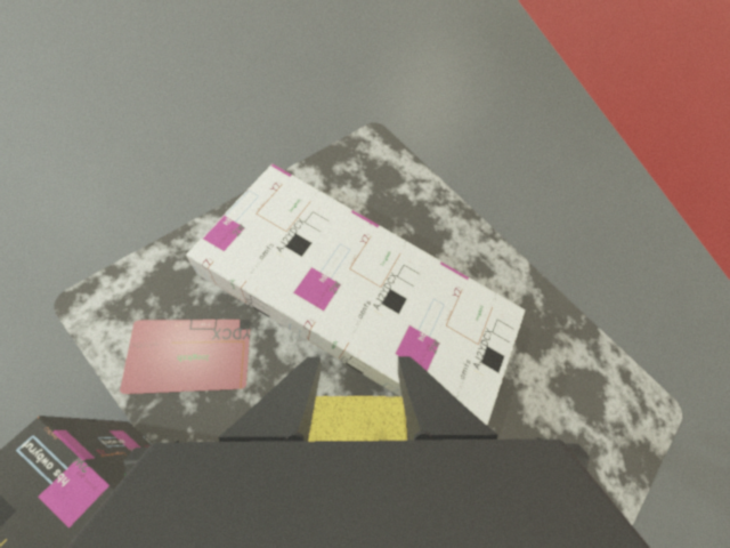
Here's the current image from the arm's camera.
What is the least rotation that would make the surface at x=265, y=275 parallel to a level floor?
About 0°
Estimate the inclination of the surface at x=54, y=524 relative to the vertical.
About 90°
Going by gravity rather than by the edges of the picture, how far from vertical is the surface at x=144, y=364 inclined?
About 90°
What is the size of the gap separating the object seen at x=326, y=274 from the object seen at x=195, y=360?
About 10 millimetres
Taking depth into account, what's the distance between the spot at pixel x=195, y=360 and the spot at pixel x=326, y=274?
About 119 millimetres
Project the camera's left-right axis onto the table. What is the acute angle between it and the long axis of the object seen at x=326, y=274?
About 29°
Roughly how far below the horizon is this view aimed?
About 63°
